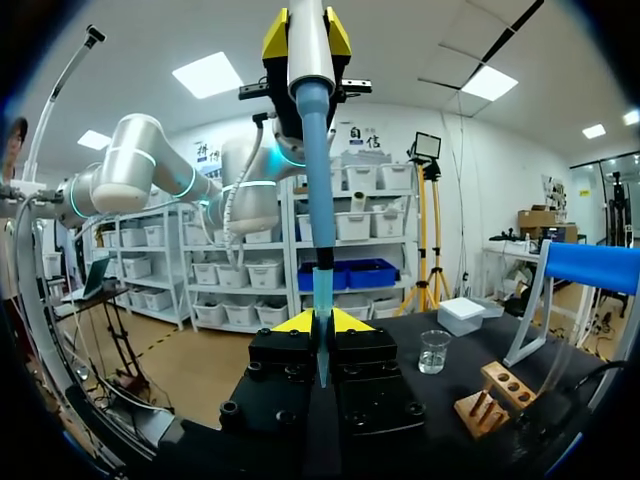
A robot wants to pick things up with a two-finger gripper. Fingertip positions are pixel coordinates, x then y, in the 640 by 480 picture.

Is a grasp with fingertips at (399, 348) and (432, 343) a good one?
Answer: No

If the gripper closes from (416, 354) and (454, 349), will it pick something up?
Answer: Yes

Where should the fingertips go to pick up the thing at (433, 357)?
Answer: [[414, 348], [453, 350]]

